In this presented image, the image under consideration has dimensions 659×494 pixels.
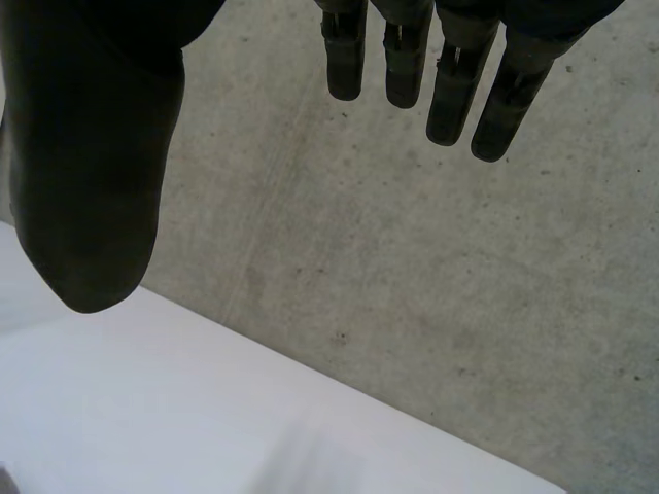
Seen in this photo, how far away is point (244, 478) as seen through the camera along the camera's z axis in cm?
42.3

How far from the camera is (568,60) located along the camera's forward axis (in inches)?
21.01

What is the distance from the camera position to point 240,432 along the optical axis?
0.476 m

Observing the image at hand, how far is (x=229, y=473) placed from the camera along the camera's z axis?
1.378 ft
